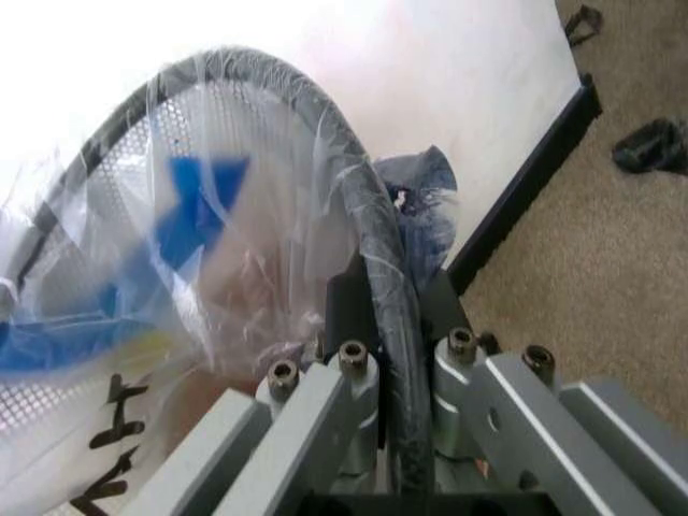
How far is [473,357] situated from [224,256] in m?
0.144

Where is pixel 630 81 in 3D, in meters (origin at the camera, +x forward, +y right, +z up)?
(0.476, 0.403, 0.186)

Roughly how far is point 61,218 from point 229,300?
0.280ft

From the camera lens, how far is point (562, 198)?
0.480m

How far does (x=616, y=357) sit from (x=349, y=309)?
1.353 feet

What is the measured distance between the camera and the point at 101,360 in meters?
0.191

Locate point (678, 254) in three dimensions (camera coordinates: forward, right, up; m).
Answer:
(0.370, 0.366, 0.005)

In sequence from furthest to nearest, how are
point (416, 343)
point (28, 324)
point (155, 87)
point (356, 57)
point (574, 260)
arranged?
point (574, 260) → point (356, 57) → point (28, 324) → point (155, 87) → point (416, 343)

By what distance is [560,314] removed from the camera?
43.3 cm

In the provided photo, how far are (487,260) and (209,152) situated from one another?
45.8 centimetres

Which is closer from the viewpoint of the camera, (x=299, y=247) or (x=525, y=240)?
(x=299, y=247)

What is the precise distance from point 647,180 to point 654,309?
0.127 metres

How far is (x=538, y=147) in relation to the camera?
0.479 meters

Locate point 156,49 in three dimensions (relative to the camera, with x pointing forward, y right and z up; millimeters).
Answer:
(298, -158, 136)

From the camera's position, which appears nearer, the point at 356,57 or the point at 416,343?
the point at 416,343

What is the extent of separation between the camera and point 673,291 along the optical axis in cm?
36.2

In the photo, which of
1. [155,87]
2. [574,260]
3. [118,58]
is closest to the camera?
[155,87]

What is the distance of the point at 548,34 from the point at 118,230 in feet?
1.586

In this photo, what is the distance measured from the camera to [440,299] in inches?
4.23

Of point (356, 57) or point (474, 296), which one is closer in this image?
point (356, 57)

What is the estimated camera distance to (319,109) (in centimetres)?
11.0

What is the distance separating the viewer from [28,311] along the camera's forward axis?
17.6cm

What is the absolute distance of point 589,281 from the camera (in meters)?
0.423
